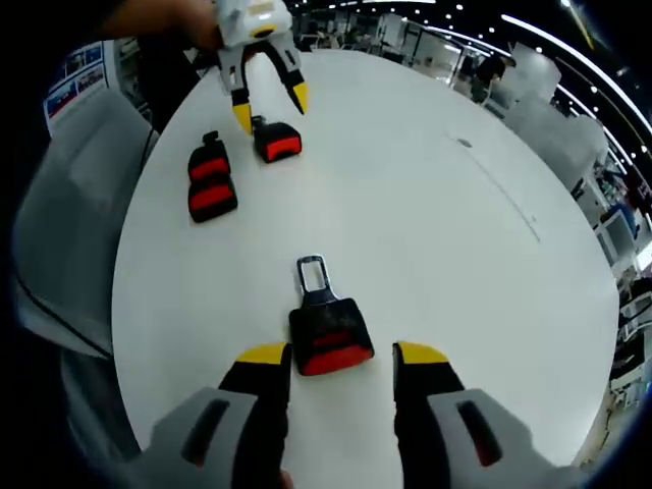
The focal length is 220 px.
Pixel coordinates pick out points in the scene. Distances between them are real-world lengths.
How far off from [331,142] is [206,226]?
20.0cm

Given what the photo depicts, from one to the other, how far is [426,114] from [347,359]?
523 mm

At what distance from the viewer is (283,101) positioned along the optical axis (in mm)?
358

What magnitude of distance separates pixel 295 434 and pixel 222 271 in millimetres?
143

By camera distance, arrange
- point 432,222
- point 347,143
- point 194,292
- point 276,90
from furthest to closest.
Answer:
1. point 276,90
2. point 347,143
3. point 432,222
4. point 194,292

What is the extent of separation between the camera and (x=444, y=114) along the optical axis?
0.43 metres

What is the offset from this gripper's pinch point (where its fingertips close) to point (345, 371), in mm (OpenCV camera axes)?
(5, 24, 12)

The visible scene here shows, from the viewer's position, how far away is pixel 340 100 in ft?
1.24

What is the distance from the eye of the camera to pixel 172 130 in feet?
0.97

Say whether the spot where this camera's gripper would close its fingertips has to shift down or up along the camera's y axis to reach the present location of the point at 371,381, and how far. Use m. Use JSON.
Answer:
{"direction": "down", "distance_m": 0.033}

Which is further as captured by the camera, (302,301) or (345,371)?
(302,301)

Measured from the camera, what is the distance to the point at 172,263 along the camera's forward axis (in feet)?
0.54

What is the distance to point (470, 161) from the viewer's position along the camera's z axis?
0.31 m

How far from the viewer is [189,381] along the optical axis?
0.12 metres

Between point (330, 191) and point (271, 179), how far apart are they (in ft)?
0.23

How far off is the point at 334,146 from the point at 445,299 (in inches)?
9.23

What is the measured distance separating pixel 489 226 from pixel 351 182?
18.9 centimetres

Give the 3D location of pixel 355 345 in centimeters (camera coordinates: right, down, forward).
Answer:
(1.3, 5.7, 12.0)

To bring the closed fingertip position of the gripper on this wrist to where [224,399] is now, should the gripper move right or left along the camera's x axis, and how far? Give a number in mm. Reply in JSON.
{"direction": "left", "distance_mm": 41}

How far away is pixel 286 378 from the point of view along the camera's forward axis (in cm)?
8.1

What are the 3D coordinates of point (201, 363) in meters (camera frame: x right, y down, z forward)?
(-0.100, 0.086, 0.126)

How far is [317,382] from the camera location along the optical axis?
13.1cm

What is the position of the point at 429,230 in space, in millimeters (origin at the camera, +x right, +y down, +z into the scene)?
(101, -21, 210)

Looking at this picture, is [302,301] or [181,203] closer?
[302,301]

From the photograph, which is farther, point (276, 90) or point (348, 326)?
point (276, 90)

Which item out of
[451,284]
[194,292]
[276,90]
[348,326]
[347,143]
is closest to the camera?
[348,326]

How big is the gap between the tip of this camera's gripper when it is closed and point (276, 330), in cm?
5.1
